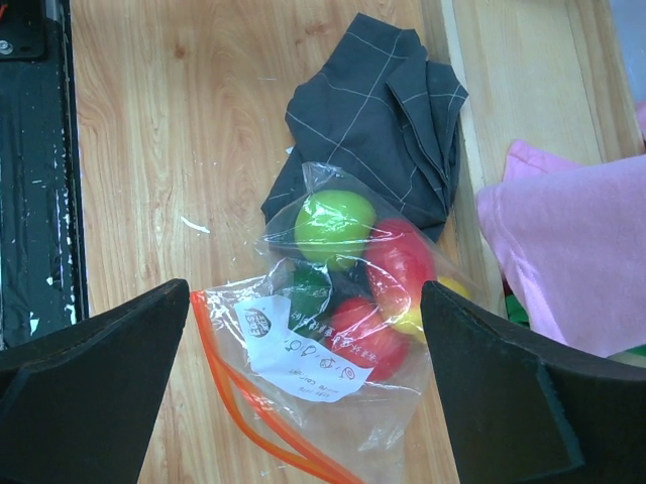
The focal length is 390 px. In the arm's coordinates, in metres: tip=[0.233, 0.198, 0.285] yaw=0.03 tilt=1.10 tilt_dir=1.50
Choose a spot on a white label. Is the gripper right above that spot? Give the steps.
White label: at (293, 362)
Where the gripper would land: (270, 311)
Gap right in the image ≈ 0.018 m
Gap up in the image ≈ -0.042 m
Image right, in the arm's axes = (cos(yaw), sin(yaw)) = (cos(0.03), sin(0.03)) = (1.000, 0.030)
Image up, in the arm's axes = (-sin(yaw), cos(yaw)) = (-0.030, 1.000)
Move = gap right * image right + gap up * image up = 0.018 * (1.000, 0.030) + (-0.042) * (-0.030, 1.000) = (0.019, -0.041) m
Target = tip + move = (0.233, 0.198) + (0.019, -0.041) = (0.252, 0.157) m
Length of the move = sqrt(0.019^2 + (-0.041)^2) = 0.045 m
Lined up (within 0.02 m)? 0.045 >= 0.02, so no
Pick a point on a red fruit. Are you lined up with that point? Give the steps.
Red fruit: at (364, 340)
Where the gripper would land: (270, 311)
Gap right in the image ≈ 0.074 m
Gap up in the image ≈ -0.024 m
Image right, in the arm's axes = (cos(yaw), sin(yaw)) = (cos(0.03), sin(0.03)) = (1.000, 0.030)
Image up, in the arm's axes = (-sin(yaw), cos(yaw)) = (-0.030, 1.000)
Move = gap right * image right + gap up * image up = 0.074 * (1.000, 0.030) + (-0.024) * (-0.030, 1.000) = (0.075, -0.022) m
Target = tip + move = (0.233, 0.198) + (0.075, -0.022) = (0.308, 0.176) m
Length of the move = sqrt(0.075^2 + (-0.022)^2) = 0.078 m
Lined up (within 0.02 m)? 0.078 >= 0.02, so no
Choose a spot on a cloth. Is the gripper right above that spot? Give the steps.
Cloth: at (375, 115)
Where the gripper would land: (270, 311)
Gap right in the image ≈ 0.112 m
Gap up in the image ≈ 0.215 m
Image right, in the arm's axes = (cos(yaw), sin(yaw)) = (cos(0.03), sin(0.03)) = (1.000, 0.030)
Image up, in the arm's axes = (-sin(yaw), cos(yaw)) = (-0.030, 1.000)
Move = gap right * image right + gap up * image up = 0.112 * (1.000, 0.030) + 0.215 * (-0.030, 1.000) = (0.106, 0.218) m
Target = tip + move = (0.233, 0.198) + (0.106, 0.218) = (0.339, 0.416) m
Length of the move = sqrt(0.106^2 + 0.218^2) = 0.242 m
Lined up (within 0.02 m)? 0.242 >= 0.02, so no
